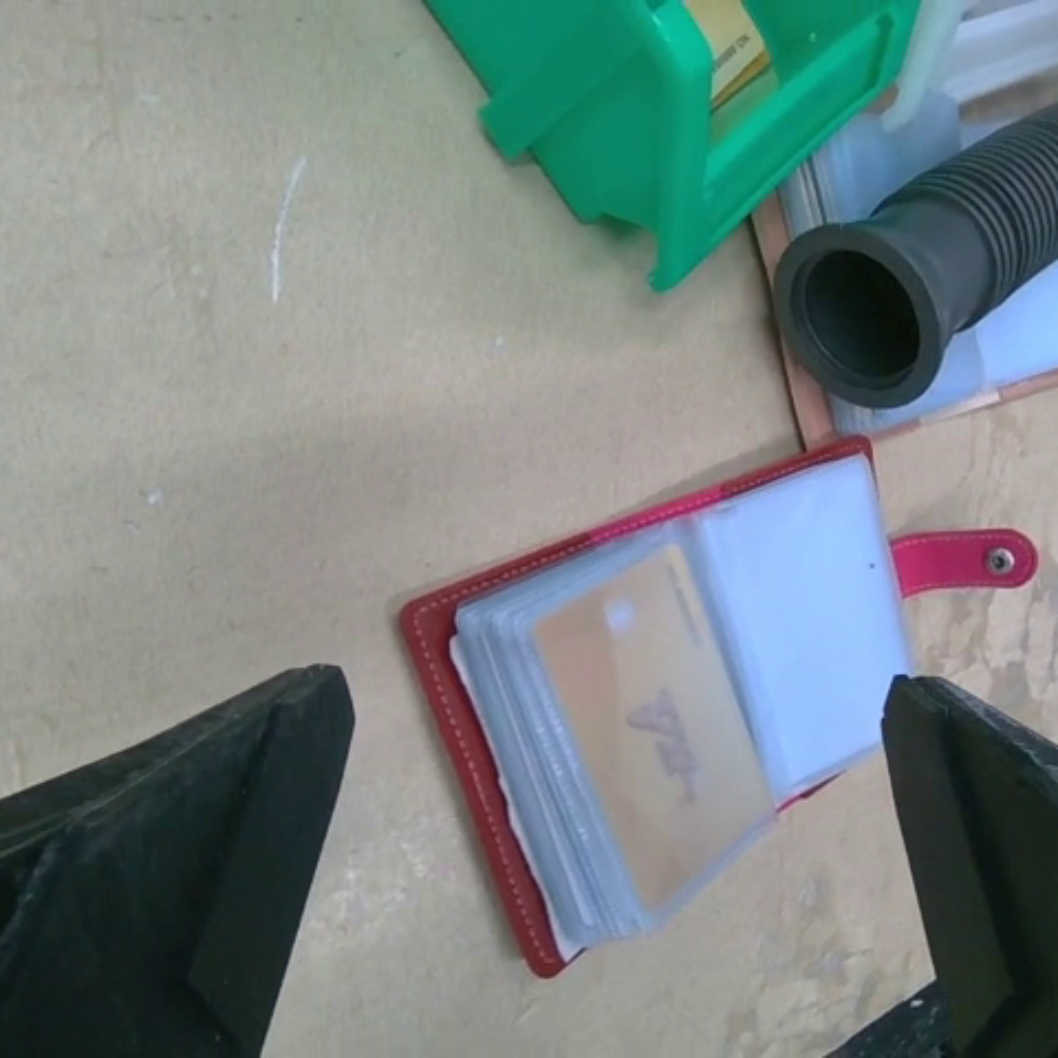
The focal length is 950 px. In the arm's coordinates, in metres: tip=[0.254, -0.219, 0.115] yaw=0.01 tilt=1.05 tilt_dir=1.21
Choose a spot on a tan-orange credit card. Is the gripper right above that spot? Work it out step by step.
Tan-orange credit card: pixel (627, 644)
Going straight down, the gripper lands at: (407, 668)
Error right in the image ~ 0.054 m
Error up in the image ~ 0.005 m
Image right, in the arm's axes = (cos(yaw), sin(yaw)) = (cos(0.01), sin(0.01)) = (1.000, 0.010)
Image up, in the arm's axes = (-sin(yaw), cos(yaw)) = (-0.010, 1.000)
Move = error right * image right + error up * image up = 0.054 * (1.000, 0.010) + 0.005 * (-0.010, 1.000) = (0.054, 0.006) m
New position = tip + move = (0.254, -0.219) + (0.054, 0.006) = (0.308, -0.213) m
Length of the move = sqrt(0.054**2 + 0.006**2) = 0.054 m
Lined up (within 0.02 m)? 0.054 >= 0.02, so no
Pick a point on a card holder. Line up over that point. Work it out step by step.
Card holder: pixel (834, 574)
Going straight down, the gripper lands at: (407, 668)
Error right in the image ~ 0.124 m
Error up in the image ~ 0.027 m
Image right, in the arm's axes = (cos(yaw), sin(yaw)) = (cos(0.01), sin(0.01)) = (1.000, 0.010)
Image up, in the arm's axes = (-sin(yaw), cos(yaw)) = (-0.010, 1.000)
Move = error right * image right + error up * image up = 0.124 * (1.000, 0.010) + 0.027 * (-0.010, 1.000) = (0.124, 0.028) m
New position = tip + move = (0.254, -0.219) + (0.124, 0.028) = (0.378, -0.191) m
Length of the move = sqrt(0.124**2 + 0.028**2) = 0.127 m
Already lined up (within 0.02 m)? 0.127 >= 0.02, so no
